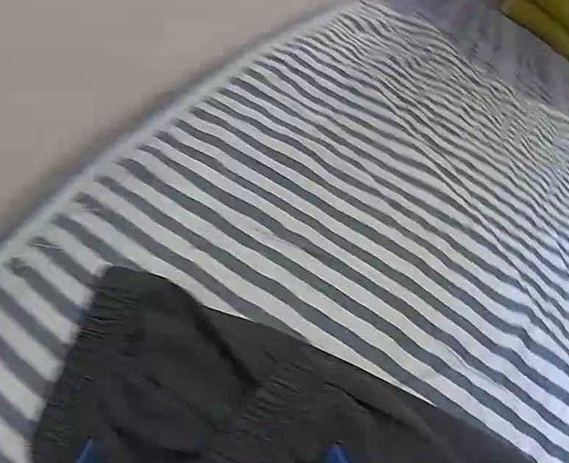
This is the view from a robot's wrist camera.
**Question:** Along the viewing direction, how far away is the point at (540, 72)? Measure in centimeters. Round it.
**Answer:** Looks like 63 centimeters.

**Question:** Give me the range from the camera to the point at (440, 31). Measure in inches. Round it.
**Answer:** Looks like 22 inches.

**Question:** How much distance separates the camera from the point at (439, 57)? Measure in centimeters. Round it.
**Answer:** Looks like 45 centimeters.

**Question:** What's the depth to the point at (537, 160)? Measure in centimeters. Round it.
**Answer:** About 36 centimeters from the camera.

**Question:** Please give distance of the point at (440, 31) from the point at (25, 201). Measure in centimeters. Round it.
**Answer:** Close to 54 centimeters.

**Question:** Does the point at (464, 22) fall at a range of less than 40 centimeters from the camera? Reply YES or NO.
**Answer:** NO

